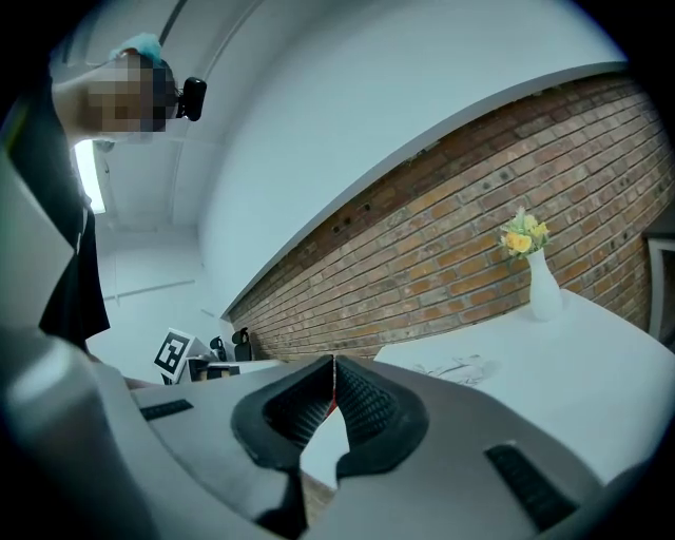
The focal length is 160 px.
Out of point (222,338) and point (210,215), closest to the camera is point (210,215).
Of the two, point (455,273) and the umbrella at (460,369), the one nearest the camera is the umbrella at (460,369).
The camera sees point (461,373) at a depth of 26 cm.
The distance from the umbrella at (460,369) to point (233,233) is 163 cm.
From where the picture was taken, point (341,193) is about 58 cm away.
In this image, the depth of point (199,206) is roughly 200 cm.
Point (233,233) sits 125 cm from the camera.
